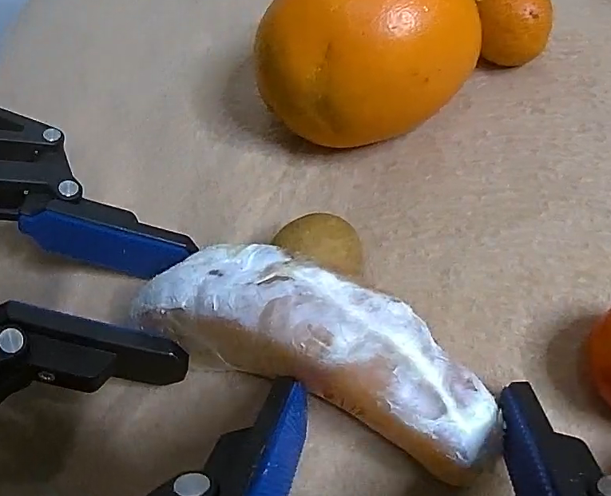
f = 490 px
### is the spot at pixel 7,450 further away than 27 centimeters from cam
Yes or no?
No.

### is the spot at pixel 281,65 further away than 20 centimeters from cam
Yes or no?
No.

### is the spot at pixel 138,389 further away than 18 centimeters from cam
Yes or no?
No.

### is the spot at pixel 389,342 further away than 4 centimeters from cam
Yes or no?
Yes.

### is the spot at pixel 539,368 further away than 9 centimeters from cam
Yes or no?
Yes.

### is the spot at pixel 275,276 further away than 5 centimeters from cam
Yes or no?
Yes.

